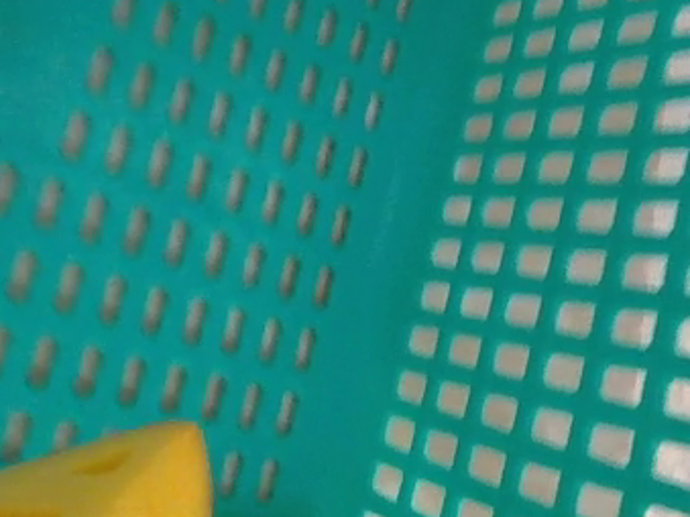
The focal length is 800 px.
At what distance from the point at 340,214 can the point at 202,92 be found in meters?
0.044

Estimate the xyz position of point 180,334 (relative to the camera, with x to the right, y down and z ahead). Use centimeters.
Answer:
(-3.5, 1.6, 18.1)

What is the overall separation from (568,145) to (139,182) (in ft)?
0.303

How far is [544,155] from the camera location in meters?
0.173

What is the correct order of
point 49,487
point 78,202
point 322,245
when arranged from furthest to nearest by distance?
point 322,245
point 78,202
point 49,487

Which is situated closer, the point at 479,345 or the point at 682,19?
the point at 682,19

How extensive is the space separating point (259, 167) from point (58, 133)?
0.043 metres

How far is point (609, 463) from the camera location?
14.2cm

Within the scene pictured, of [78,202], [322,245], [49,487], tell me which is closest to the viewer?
[49,487]

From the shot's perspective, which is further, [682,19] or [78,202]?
[78,202]

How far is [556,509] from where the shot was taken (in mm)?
149

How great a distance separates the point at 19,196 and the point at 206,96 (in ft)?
0.142

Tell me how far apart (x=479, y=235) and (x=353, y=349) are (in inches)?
1.63

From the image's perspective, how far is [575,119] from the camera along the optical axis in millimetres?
168

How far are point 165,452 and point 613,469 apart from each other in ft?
0.283

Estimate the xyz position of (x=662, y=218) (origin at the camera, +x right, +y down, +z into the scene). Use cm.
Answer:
(5.9, -0.7, 14.4)

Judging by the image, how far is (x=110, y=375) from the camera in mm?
176

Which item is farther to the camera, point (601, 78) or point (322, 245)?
point (322, 245)

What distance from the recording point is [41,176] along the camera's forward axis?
0.169 m

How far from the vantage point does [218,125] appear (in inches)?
7.29

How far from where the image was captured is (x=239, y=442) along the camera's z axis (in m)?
0.187

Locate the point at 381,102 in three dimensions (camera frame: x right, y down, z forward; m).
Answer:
(0.009, -0.039, 0.198)

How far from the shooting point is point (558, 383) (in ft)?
0.509
